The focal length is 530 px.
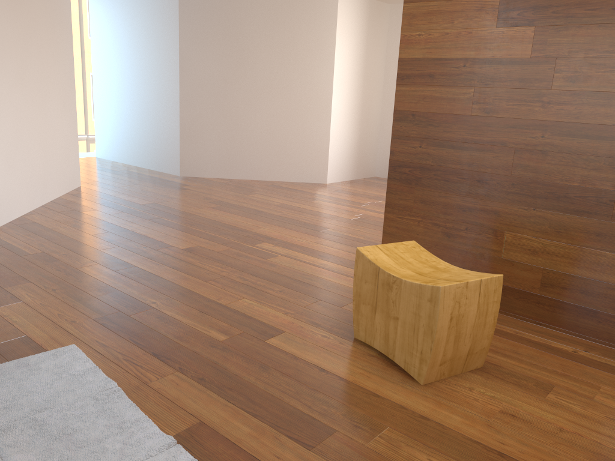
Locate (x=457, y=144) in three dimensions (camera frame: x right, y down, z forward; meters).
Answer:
(0.81, -0.46, 2.87)

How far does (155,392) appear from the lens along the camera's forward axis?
6.41 ft

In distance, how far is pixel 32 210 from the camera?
455cm

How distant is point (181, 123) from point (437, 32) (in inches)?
169

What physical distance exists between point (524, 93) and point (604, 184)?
0.57 metres

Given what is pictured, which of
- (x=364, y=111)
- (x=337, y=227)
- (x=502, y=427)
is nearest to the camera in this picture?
(x=502, y=427)

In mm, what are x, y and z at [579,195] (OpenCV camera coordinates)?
(1283, -163, 2515)

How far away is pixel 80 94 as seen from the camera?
51.3 feet

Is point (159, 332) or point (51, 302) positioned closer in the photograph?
point (159, 332)

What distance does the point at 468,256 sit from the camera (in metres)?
2.93

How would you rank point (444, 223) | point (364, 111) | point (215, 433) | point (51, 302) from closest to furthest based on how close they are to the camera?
point (215, 433), point (51, 302), point (444, 223), point (364, 111)

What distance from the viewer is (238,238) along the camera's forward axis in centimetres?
403

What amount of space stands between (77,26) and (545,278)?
1590cm

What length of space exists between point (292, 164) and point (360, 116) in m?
1.15

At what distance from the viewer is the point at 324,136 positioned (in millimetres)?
6563

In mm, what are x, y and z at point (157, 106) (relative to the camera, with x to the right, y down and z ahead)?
(-1899, -1571, 6748)

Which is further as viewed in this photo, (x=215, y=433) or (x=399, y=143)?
(x=399, y=143)

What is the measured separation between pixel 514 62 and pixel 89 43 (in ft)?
51.1

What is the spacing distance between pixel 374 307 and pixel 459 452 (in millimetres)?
745

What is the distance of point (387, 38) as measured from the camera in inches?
278

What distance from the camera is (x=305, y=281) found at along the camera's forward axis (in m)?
3.20

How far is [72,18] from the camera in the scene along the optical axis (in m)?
15.0

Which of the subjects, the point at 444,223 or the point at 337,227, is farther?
the point at 337,227
